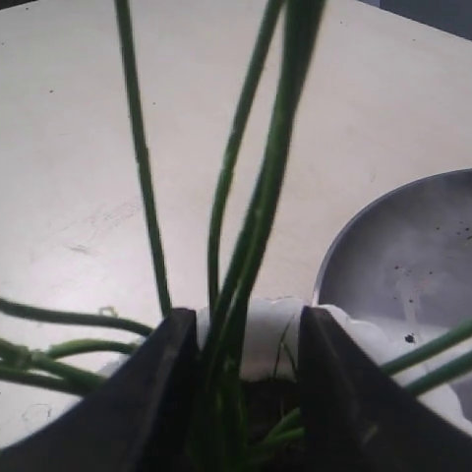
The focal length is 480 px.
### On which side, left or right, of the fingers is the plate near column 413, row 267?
Right, judging by the image.

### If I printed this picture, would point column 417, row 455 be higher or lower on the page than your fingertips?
Point column 417, row 455 is lower in the picture.

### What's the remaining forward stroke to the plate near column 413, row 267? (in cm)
13.2 cm from the fingertips.

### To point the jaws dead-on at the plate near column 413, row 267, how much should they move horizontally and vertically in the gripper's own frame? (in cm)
Go 8.9 cm to the right and 4.6 cm down.

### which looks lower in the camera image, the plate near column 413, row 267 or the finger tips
In the camera image, the finger tips appear lower than the plate near column 413, row 267.

